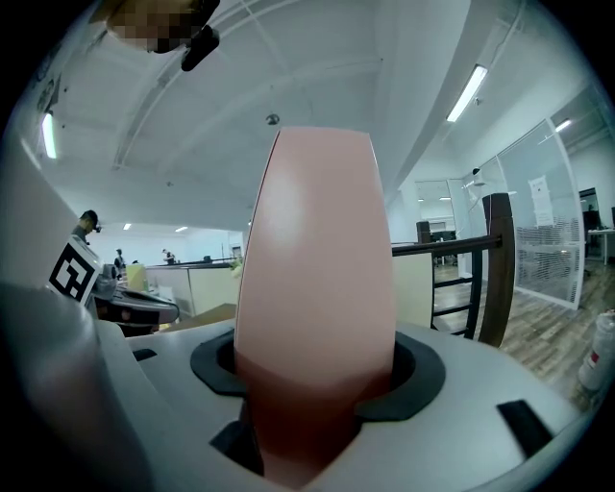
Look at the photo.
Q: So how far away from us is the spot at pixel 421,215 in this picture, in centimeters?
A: 266.3 cm
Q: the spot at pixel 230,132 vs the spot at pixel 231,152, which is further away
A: the spot at pixel 231,152
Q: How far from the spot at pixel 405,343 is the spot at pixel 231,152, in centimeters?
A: 397.8 cm
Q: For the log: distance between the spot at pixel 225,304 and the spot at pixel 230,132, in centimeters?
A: 317.9 cm
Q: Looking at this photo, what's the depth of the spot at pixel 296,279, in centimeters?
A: 6.4 cm
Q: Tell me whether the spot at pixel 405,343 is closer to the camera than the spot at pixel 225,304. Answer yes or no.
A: yes
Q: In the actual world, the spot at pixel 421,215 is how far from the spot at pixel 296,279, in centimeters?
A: 352.6 cm
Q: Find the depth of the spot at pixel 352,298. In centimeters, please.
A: 6.2 cm
